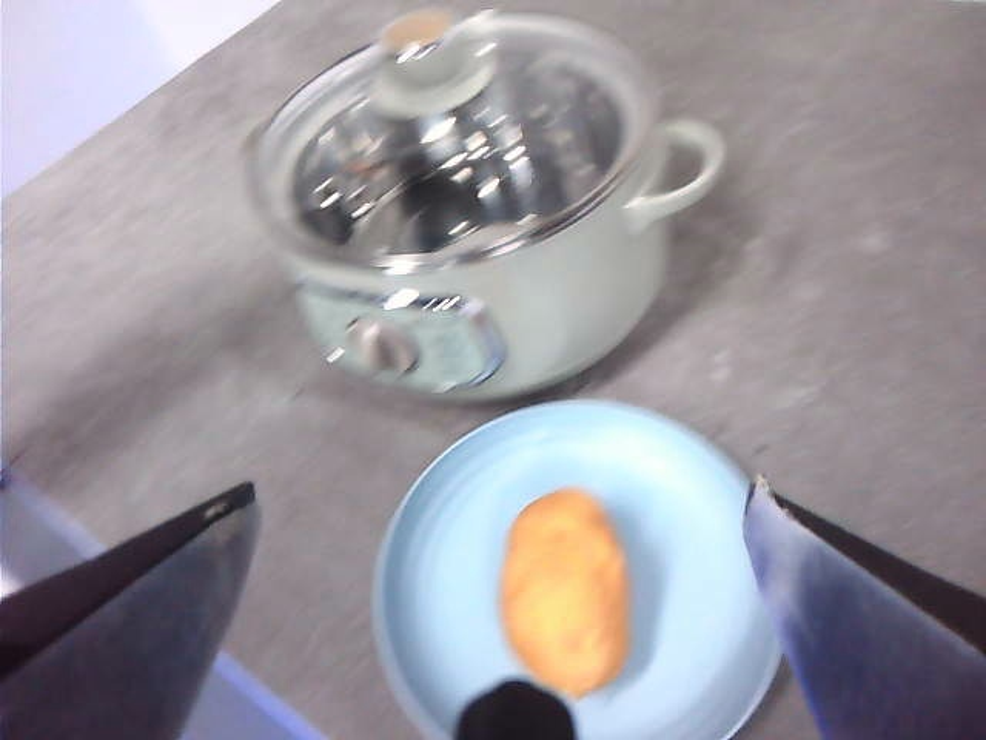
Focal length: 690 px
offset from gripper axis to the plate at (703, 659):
Right 3.7 inches, down 6.9 inches.
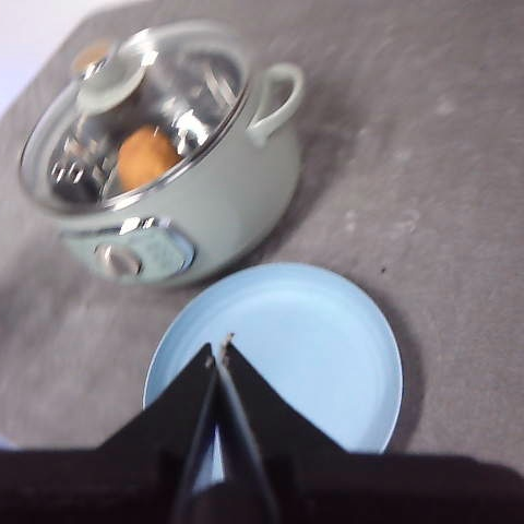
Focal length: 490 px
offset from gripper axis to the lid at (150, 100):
Left 2.8 inches, up 1.6 inches.
